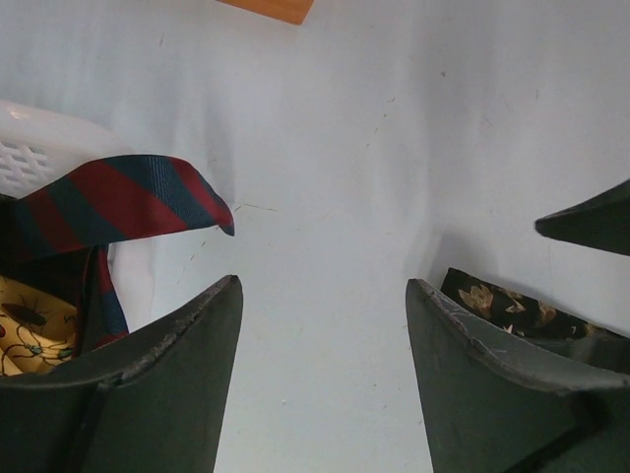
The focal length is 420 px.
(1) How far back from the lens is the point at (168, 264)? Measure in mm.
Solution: 289 millimeters from the camera.
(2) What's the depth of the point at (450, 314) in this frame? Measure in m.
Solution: Close to 0.104 meters.
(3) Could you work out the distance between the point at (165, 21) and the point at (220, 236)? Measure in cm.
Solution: Estimated: 15.5 centimeters.
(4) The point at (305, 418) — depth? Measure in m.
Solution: That's 0.313 meters.
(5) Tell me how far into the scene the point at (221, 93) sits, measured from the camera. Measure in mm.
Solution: Roughly 306 millimeters.
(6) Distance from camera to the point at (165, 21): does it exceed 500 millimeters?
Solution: Nope.
